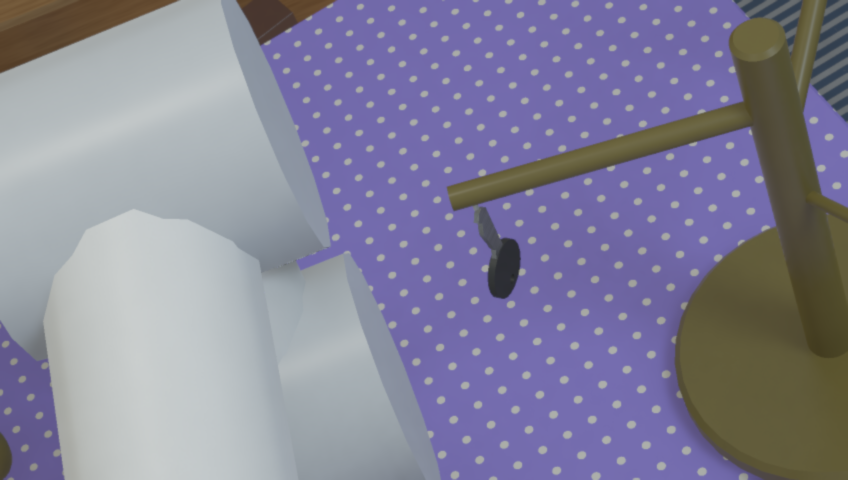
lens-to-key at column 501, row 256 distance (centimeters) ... 88.2
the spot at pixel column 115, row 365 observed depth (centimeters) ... 69.2
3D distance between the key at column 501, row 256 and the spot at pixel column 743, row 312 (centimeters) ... 16.0
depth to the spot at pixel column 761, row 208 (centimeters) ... 103.7
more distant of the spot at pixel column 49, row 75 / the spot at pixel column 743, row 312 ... spot at pixel column 743, row 312
